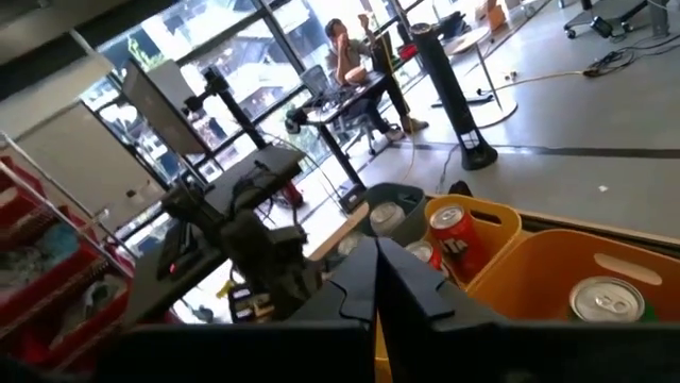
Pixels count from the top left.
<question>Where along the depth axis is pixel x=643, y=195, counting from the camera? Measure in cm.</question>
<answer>151.5 centimeters.</answer>
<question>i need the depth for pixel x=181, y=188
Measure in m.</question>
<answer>0.713 meters.</answer>
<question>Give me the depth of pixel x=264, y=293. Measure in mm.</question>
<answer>481 millimeters.</answer>
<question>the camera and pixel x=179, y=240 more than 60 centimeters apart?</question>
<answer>Yes.</answer>
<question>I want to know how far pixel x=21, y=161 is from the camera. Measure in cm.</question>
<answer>219.5 centimeters.</answer>
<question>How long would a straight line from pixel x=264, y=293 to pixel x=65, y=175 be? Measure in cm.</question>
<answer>273.7 centimeters.</answer>
